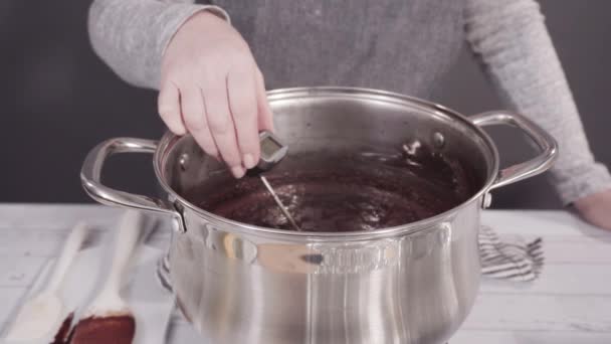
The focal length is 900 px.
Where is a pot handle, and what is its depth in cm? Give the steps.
Pixel: (114, 194)
Edge pixels: (90, 151), (181, 221)
Apparent size = √((181 - 90)² + (221 - 151)²) = 115 px
Real size ≈ 7.9 cm
Depth = focal length · real size / apparent size = 900 · 7.9 / 115 = 61.8 cm
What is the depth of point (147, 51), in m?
0.744
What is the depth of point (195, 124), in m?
0.651
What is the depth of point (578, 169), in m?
0.976
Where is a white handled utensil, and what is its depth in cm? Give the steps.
Pixel: (48, 298)
Edge pixels: (23, 340), (85, 225)
Apparent size = √((85 - 23)² + (340 - 225)²) = 131 px
Real size ≈ 10.9 cm
Depth = focal length · real size / apparent size = 900 · 10.9 / 131 = 74.9 cm
